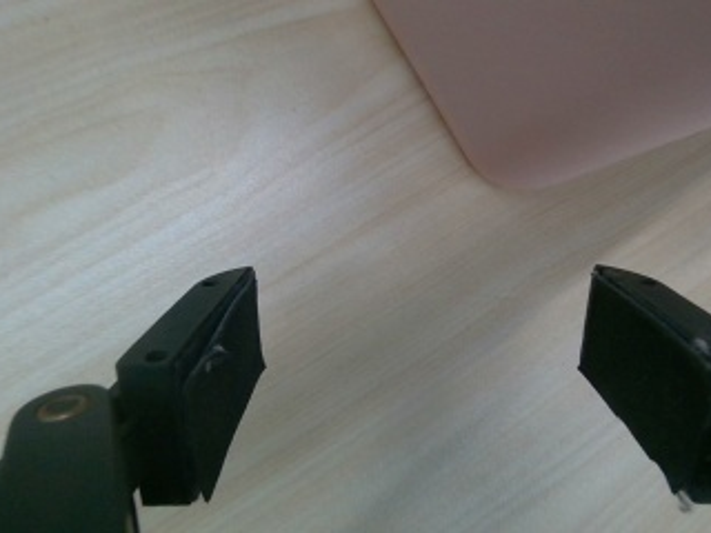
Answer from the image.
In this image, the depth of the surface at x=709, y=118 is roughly 100 mm.
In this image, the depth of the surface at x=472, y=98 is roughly 143 mm.
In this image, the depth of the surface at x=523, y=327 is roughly 168 mm.
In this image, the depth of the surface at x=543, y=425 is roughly 168 mm.
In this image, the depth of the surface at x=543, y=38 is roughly 110 mm.
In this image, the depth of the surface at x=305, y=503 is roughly 151 mm.
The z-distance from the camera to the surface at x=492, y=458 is 164 mm.
